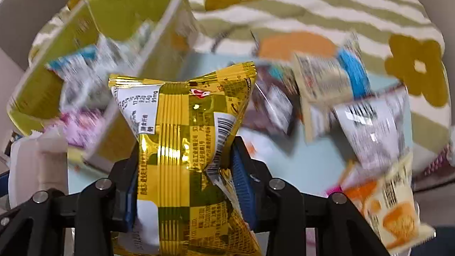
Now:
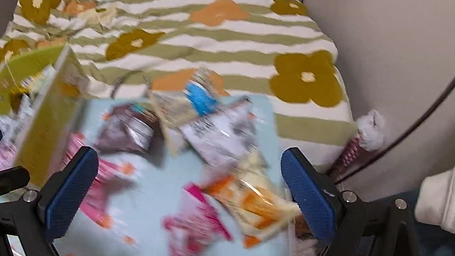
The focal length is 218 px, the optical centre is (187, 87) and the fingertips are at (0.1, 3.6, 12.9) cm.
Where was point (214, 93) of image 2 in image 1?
[364, 69]
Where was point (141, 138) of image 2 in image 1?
[279, 115]
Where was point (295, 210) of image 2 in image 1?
[428, 234]
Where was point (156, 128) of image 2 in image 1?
[296, 102]
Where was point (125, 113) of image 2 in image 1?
[258, 78]
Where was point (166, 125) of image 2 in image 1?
[308, 101]
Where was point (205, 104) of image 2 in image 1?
[362, 82]
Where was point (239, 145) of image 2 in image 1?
[395, 144]
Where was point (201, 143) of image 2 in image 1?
[360, 135]
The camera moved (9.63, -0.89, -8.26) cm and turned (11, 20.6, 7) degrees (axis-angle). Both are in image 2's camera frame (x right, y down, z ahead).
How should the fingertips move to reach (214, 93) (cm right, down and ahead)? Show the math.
Same point in image 1: (364, 69)
Lens distortion: too large to triangulate
Estimated depth ≈ 36.5 cm
Right of the camera = (x − centre x) × depth ÷ focal length = (214 − 187) × 36.5 ÷ 218 = 4.5 cm
Down from the camera = (y − centre y) × depth ÷ focal length = (93 − 87) × 36.5 ÷ 218 = 1.0 cm
From the fingertips = (right, down, depth) − fingertips = (4.5, 1.0, 36.5) − (0.1, 3.6, 12.9) = (4.4, -2.6, 23.6) cm
Would the fingertips close on that exact spot? no
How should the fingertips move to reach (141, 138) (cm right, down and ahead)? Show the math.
Same point in image 1: (279, 115)
Lens distortion: too large to triangulate
Estimated depth ≈ 31.7 cm
Right of the camera ≈ -7.0 cm
Down from the camera ≈ 7.7 cm
From the fingertips = (right, down, depth) − fingertips = (-7.0, 7.7, 31.7) − (0.1, 3.6, 12.9) = (-7.1, 4.1, 18.8) cm
Would the fingertips close on that exact spot? no
